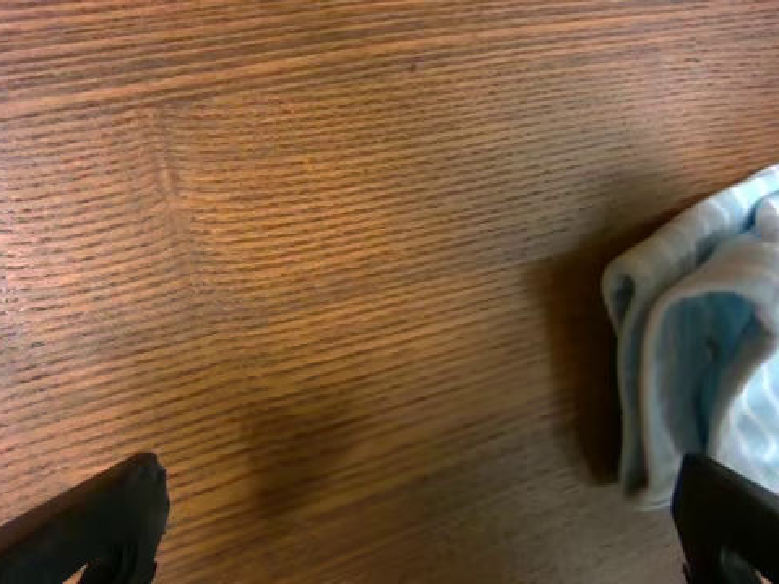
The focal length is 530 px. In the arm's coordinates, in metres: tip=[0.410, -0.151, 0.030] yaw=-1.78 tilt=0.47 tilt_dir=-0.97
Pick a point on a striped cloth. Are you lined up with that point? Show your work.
Striped cloth: pixel (774, 299)
Going straight down, the gripper lands at: (366, 403)
Error right in the image ~ 0.086 m
Error up in the image ~ 0.029 m
Image right, in the arm's axes = (cos(yaw), sin(yaw)) = (cos(-1.78), sin(-1.78)) = (-0.208, -0.978)
Image up, in the arm's axes = (-sin(yaw), cos(yaw)) = (0.978, -0.208)
Move = error right * image right + error up * image up = 0.086 * (-0.208, -0.978) + 0.029 * (0.978, -0.208) = (0.010, -0.090) m
Goal = tip + move = (0.410, -0.151) + (0.010, -0.090) = (0.420, -0.241) m
Distance to move = sqrt(0.010**2 + (-0.090)**2) = 0.091 m
Lined up (within 0.02 m)? 0.091 >= 0.02, so no
